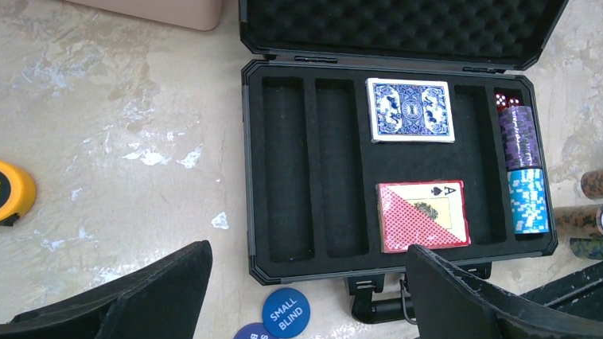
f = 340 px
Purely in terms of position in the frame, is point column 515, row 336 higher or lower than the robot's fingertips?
Lower
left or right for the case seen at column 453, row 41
Right
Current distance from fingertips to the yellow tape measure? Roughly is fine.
30 centimeters
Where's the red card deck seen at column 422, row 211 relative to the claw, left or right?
Right
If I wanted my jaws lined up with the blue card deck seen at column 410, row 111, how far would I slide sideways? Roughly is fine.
Right by 9 centimeters
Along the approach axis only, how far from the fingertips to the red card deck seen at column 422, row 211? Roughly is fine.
13 centimeters
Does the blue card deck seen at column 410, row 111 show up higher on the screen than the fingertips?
Yes
